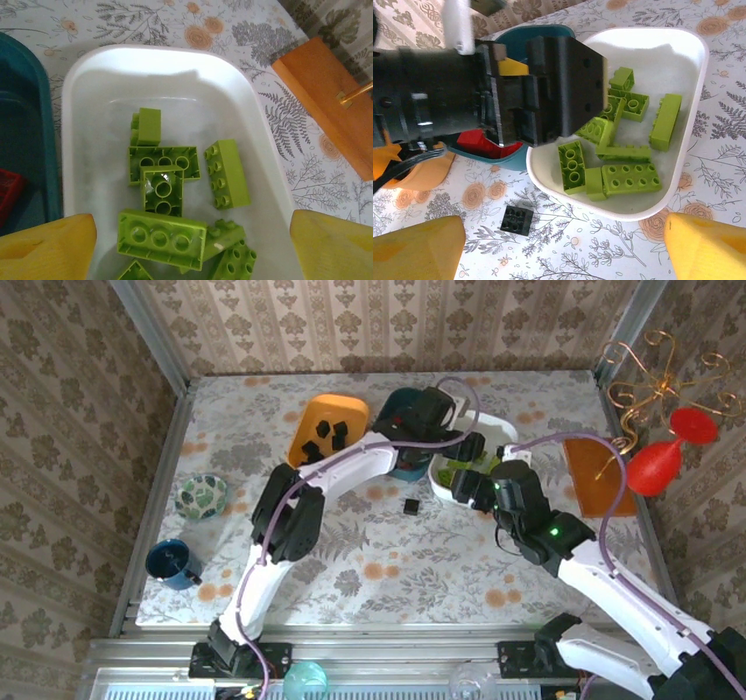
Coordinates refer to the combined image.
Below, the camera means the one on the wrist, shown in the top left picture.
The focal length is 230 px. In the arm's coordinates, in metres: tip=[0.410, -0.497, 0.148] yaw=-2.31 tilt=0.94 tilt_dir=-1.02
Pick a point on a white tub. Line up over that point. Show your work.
White tub: pixel (174, 58)
Where the gripper would land: (153, 233)
Error right in the image ≈ 0.007 m
Error up in the image ≈ 0.144 m
Image right, in the arm's axes = (cos(yaw), sin(yaw)) = (cos(-2.31), sin(-2.31)) = (-0.674, -0.739)
Image up, in the arm's axes = (-sin(yaw), cos(yaw)) = (0.739, -0.674)
Move = error right × image right + error up × image up = 0.007 × (-0.674, -0.739) + 0.144 × (0.739, -0.674) = (0.102, -0.102) m
Target = tip + move = (0.410, -0.497) + (0.102, -0.102) = (0.512, -0.599) m
Length of the move = √(0.102² + (-0.102)²) = 0.144 m
Lined up already (within 0.02 m)? 0.144 ≥ 0.02, so no
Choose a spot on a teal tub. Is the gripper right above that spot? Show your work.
Teal tub: pixel (23, 117)
Where the gripper would land: (153, 233)
Error right in the image ≈ -0.112 m
Error up in the image ≈ 0.094 m
Image right, in the arm's axes = (cos(yaw), sin(yaw)) = (cos(-2.31), sin(-2.31)) = (-0.674, -0.739)
Image up, in the arm's axes = (-sin(yaw), cos(yaw)) = (0.739, -0.674)
Move = error right × image right + error up × image up = -0.112 × (-0.674, -0.739) + 0.094 × (0.739, -0.674) = (0.145, 0.019) m
Target = tip + move = (0.410, -0.497) + (0.145, 0.019) = (0.555, -0.478) m
Length of the move = √(0.145² + 0.019²) = 0.146 m
Lined up (within 0.02 m)? 0.146 ≥ 0.02, so no
